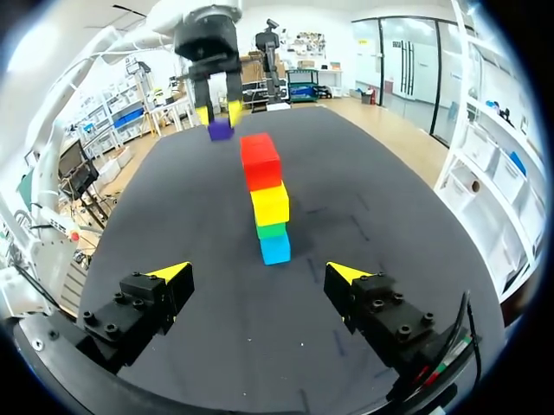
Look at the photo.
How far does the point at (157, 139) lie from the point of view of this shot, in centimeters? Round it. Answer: Close to 299 cm.
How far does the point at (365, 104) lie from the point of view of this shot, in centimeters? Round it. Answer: Close to 336 cm.
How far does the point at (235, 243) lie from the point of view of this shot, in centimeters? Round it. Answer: Close to 23 cm.
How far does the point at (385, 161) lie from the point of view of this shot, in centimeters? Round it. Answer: Close to 33 cm.
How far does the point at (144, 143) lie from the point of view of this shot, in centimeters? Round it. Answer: Close to 302 cm.
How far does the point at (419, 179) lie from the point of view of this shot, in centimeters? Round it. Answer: Close to 28 cm.
